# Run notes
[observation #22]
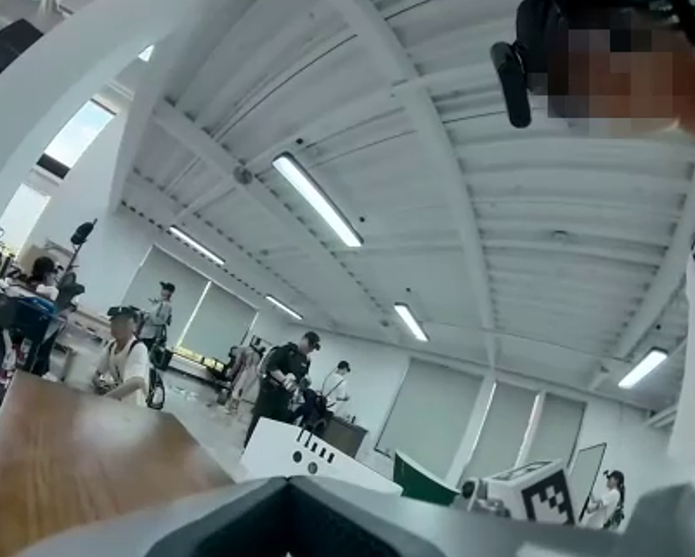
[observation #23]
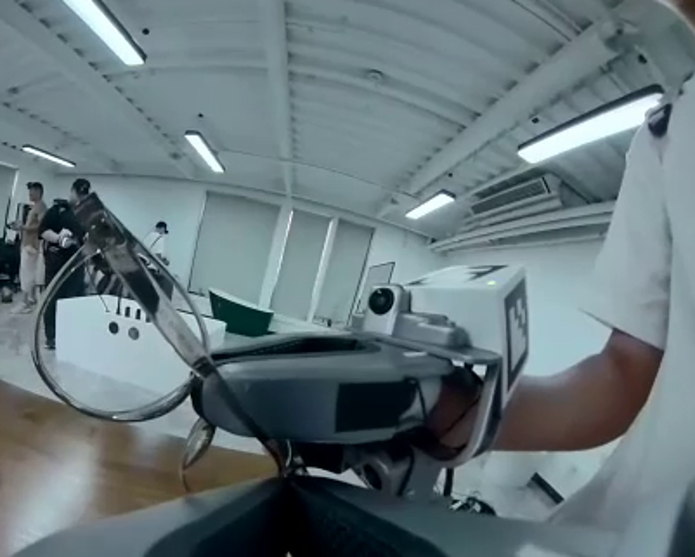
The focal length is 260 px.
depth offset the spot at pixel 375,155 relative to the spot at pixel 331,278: -169 centimetres
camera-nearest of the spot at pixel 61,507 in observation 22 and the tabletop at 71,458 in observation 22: The spot at pixel 61,507 in observation 22
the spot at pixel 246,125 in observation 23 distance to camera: 298 centimetres
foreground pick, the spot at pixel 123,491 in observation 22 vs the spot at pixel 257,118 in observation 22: The spot at pixel 123,491 in observation 22
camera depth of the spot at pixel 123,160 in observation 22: 258 centimetres
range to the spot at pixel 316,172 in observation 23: 398 centimetres
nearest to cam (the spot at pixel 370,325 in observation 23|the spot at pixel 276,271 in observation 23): The spot at pixel 370,325 in observation 23
